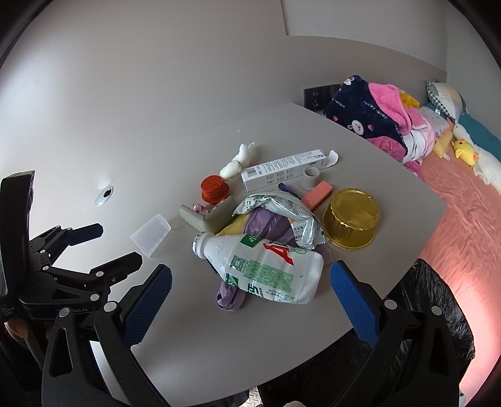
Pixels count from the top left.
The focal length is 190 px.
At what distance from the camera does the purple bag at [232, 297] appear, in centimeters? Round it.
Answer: 19 centimeters
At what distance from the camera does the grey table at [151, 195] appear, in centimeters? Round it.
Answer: 34 centimeters
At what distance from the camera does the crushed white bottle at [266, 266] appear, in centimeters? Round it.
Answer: 18 centimeters
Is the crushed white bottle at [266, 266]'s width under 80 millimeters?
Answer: yes
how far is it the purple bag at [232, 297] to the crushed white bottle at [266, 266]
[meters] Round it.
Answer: 0.05 meters
